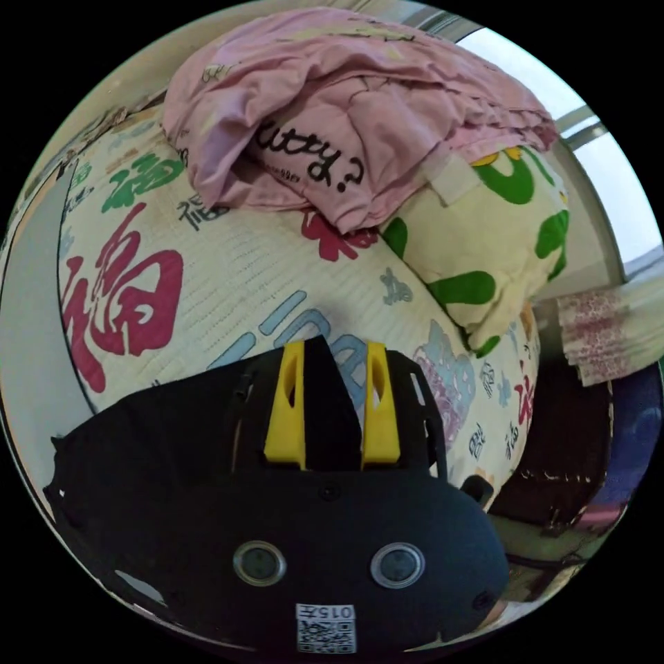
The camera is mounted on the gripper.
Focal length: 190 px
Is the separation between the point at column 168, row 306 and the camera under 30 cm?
Yes
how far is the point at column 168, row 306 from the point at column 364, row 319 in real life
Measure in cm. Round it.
26 cm
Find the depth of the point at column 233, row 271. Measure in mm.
222 mm
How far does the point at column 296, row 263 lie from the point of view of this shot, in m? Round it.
0.26 m
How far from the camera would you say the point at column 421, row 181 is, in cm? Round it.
22 cm
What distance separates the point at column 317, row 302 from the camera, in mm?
259 mm
